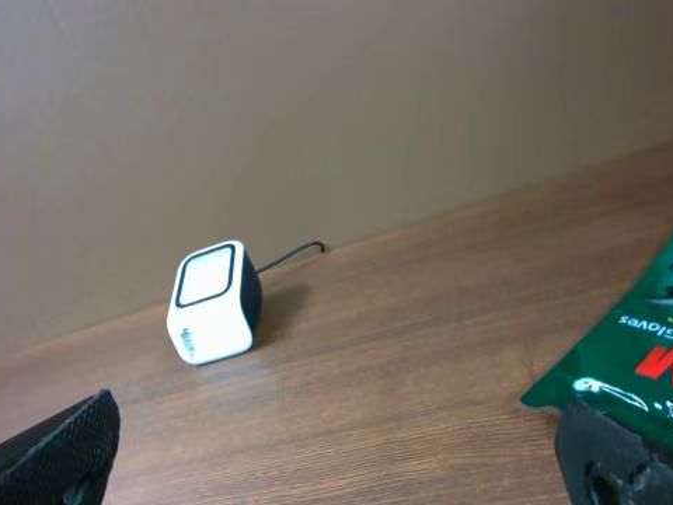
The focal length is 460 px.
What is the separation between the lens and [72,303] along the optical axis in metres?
0.713

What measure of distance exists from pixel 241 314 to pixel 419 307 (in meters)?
0.184

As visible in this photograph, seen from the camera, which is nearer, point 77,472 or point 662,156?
point 77,472

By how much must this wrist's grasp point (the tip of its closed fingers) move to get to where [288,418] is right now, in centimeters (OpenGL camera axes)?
(-4.0, -10.4, -28.4)

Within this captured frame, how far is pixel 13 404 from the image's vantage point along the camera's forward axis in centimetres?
58.9

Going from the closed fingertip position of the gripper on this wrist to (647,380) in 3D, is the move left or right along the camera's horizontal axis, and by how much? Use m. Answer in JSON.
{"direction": "right", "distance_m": 0.189}

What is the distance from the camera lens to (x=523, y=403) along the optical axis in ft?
0.973

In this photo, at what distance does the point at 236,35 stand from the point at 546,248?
419mm

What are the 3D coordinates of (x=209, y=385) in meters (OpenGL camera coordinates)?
(-0.130, -0.135, -0.464)

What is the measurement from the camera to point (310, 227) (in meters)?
0.637

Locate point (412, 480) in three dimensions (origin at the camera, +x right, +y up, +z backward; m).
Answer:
(0.049, -0.145, -0.288)

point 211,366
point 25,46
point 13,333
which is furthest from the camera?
point 13,333

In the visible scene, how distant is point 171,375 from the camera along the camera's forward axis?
50.9cm

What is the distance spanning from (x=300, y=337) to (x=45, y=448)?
415 mm

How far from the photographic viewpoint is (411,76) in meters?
0.542

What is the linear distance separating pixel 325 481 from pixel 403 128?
41.6cm

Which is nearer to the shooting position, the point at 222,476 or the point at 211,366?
the point at 222,476

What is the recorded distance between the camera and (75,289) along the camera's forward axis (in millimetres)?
700

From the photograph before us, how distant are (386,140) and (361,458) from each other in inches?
15.34

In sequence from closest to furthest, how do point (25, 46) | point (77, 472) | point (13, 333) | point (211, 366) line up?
1. point (77, 472)
2. point (211, 366)
3. point (25, 46)
4. point (13, 333)

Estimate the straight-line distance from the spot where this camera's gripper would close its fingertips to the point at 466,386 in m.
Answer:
0.271

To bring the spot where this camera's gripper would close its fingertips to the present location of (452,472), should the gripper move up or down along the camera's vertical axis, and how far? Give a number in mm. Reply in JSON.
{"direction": "down", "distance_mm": 103}

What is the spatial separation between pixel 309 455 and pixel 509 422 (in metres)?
0.145

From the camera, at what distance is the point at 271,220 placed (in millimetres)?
635

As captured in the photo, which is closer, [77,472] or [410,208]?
[77,472]

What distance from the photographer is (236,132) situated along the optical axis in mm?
581

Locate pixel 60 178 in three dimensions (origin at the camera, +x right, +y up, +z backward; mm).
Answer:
(-377, 101, -619)
